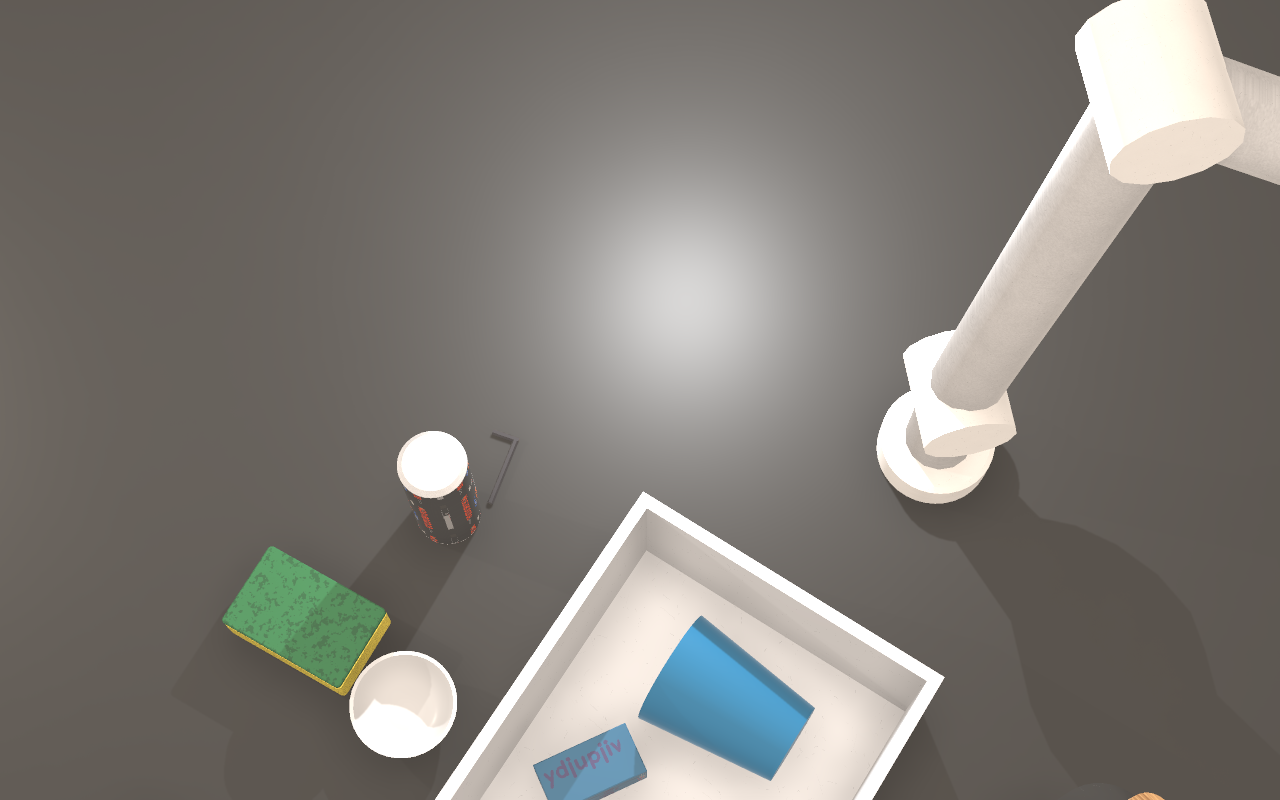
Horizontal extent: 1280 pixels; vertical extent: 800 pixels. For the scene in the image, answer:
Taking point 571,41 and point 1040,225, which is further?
point 571,41

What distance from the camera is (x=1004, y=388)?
4.274ft

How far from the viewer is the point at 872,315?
1542mm

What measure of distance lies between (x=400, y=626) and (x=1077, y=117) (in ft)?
2.430

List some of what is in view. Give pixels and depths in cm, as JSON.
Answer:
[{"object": "bowl", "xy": [403, 704], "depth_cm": 142.2}, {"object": "can", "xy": [439, 486], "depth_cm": 134.8}]

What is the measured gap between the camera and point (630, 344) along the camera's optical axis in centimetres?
153.2

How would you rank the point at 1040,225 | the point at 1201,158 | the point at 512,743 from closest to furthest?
the point at 1201,158 → the point at 1040,225 → the point at 512,743

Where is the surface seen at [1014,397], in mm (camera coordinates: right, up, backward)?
(313, 2, -1515)

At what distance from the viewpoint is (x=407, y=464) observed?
135.4cm

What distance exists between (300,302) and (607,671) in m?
0.414

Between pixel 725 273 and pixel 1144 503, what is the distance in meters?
0.398

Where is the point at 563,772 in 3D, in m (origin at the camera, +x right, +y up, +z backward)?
(-0.058, -0.282, -1.370)

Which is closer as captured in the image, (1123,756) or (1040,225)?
(1040,225)

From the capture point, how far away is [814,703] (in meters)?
1.423

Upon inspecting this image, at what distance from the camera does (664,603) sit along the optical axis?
145.1 cm

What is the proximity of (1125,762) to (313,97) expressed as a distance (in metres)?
0.892

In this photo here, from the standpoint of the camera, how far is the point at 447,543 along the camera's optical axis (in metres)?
1.465

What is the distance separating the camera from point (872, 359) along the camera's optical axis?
1528 millimetres
